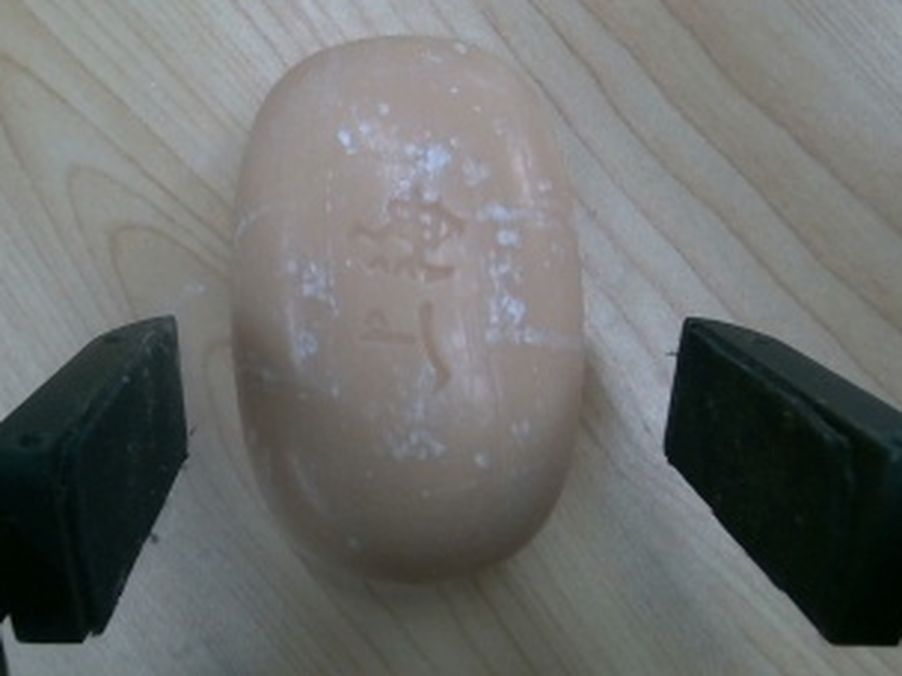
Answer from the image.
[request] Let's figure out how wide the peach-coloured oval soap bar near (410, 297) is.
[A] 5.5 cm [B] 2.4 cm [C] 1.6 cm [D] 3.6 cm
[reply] A
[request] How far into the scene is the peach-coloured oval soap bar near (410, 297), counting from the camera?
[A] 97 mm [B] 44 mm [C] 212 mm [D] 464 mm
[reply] A
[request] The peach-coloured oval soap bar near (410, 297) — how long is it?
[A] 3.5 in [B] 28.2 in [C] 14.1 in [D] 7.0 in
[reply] A
